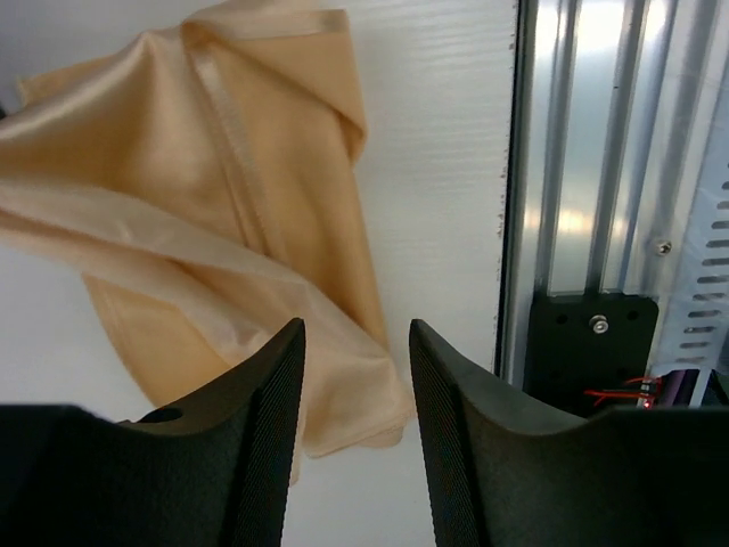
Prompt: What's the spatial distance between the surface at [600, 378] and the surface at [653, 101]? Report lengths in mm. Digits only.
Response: 163

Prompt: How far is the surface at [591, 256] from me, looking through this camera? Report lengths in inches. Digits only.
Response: 9.8

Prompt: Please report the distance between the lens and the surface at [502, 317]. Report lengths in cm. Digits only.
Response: 26.9

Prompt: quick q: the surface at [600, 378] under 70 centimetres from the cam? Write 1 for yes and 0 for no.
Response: 1

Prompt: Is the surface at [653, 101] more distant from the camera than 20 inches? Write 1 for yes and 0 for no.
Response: 0

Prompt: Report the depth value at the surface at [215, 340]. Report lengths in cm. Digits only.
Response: 24.0

